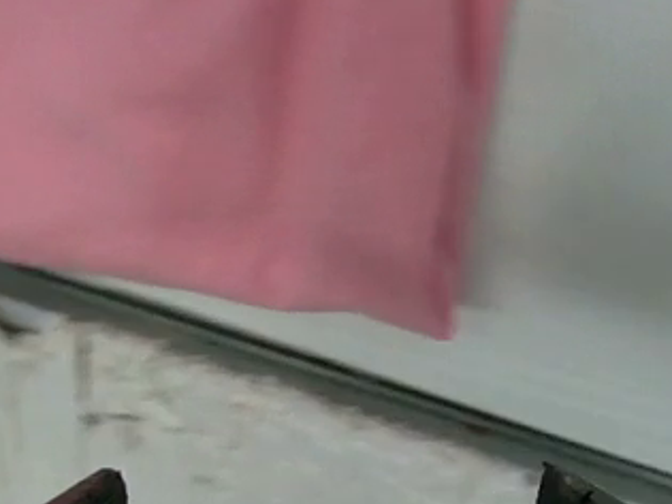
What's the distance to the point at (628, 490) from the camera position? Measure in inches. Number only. 9.2
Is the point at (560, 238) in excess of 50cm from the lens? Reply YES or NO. NO
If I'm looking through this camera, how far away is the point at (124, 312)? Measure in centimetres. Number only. 28.3
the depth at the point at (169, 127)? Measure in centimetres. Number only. 23.2
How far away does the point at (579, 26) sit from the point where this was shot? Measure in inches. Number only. 8.1
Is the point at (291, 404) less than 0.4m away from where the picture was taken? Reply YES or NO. YES
